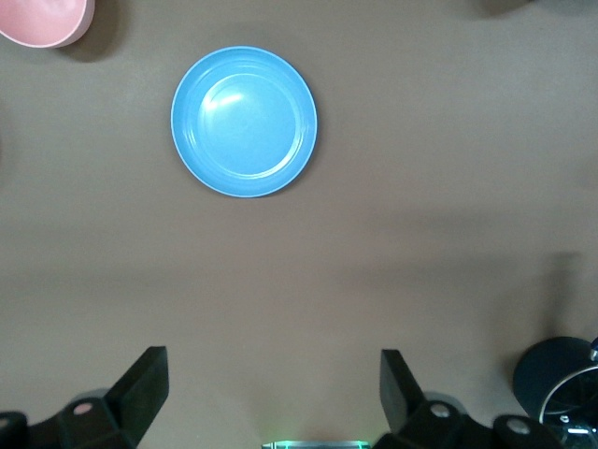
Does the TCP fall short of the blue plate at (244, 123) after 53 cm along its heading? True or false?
false

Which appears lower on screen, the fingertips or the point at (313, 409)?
The point at (313, 409) is lower in the camera image.

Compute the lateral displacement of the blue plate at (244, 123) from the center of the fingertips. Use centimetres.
6.5 cm left to line up with the blue plate at (244, 123).

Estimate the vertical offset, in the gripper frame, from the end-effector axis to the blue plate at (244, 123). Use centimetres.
The gripper's vertical error to the blue plate at (244, 123), expressed in its own frame, is 16.3 cm up.

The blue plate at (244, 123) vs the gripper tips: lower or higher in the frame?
In the frame, the blue plate at (244, 123) appears higher than the gripper tips.

